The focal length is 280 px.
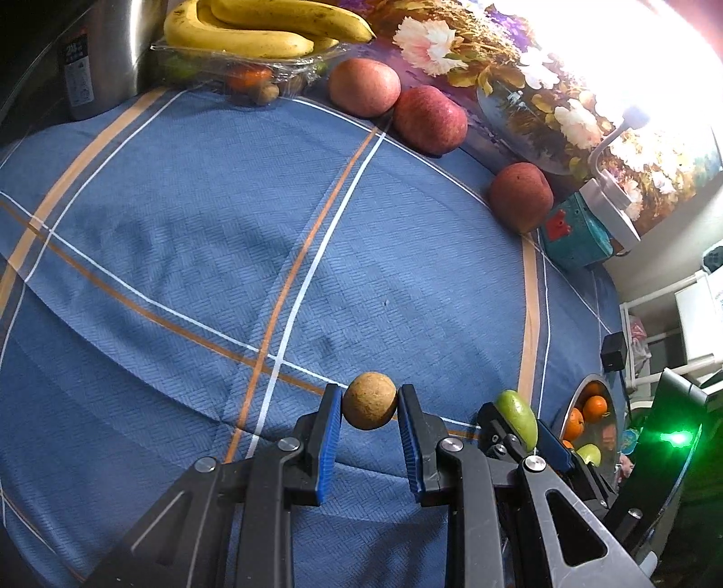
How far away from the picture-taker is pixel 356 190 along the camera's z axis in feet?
0.641

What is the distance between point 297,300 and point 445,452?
0.116m

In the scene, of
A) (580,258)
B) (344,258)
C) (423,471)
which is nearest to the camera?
(423,471)

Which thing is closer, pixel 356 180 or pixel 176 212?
pixel 176 212

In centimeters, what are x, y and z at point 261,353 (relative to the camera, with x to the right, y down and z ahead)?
(-5.6, 1.9, 14.0)

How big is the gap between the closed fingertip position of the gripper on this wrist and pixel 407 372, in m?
0.050

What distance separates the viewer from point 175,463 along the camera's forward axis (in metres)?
0.105

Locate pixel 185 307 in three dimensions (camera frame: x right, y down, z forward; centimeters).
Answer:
(-9.8, -0.6, 12.9)

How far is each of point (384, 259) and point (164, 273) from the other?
14.2cm

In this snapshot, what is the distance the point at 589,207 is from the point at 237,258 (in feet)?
1.205

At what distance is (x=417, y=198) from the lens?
219 mm

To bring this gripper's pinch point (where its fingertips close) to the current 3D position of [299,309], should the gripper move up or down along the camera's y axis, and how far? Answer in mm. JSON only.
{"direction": "up", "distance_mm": 40}

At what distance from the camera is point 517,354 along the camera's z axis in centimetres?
21.8

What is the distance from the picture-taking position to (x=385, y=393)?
10.9 cm

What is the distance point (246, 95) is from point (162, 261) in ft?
0.566

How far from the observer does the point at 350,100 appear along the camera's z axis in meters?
0.204

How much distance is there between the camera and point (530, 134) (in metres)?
0.240

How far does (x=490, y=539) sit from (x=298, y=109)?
0.979 ft

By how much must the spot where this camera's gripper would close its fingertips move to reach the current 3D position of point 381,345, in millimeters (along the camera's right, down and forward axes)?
(10, -18, 40)

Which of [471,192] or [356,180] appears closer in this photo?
[356,180]

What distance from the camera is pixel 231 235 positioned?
0.149 metres

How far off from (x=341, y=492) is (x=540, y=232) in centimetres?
38.3

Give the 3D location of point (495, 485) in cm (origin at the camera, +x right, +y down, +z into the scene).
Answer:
(3.7, 4.8, 6.3)

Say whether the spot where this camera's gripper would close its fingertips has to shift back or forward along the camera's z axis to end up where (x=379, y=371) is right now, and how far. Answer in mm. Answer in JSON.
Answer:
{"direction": "forward", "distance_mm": 35}

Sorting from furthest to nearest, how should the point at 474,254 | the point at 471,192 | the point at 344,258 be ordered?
the point at 471,192
the point at 474,254
the point at 344,258

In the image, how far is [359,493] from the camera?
0.462 feet

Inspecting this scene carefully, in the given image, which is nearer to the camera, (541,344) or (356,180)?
(356,180)
